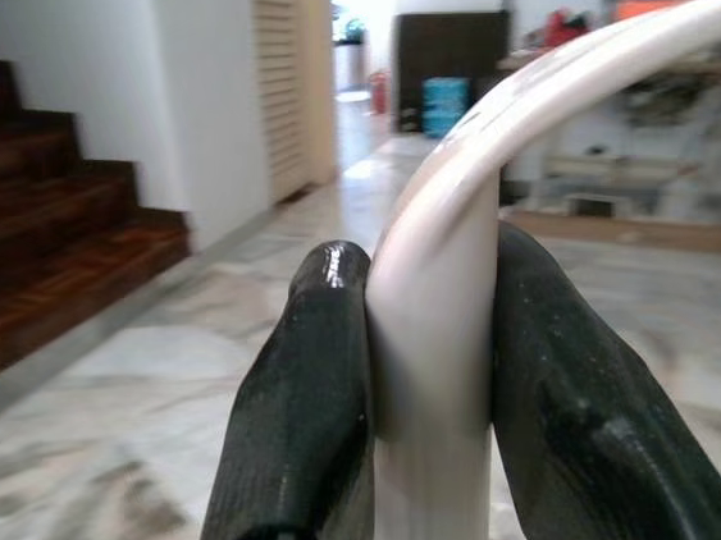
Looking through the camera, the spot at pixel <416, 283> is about 6.8 cm away.
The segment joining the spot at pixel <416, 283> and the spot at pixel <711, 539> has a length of 5.6 cm.
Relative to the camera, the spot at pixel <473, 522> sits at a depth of 8.9 cm.
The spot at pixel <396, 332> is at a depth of 7.2 cm.
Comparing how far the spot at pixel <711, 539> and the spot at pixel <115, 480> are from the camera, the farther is the spot at pixel <115, 480>.
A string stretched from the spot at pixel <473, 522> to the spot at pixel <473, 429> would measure 2.2 cm.
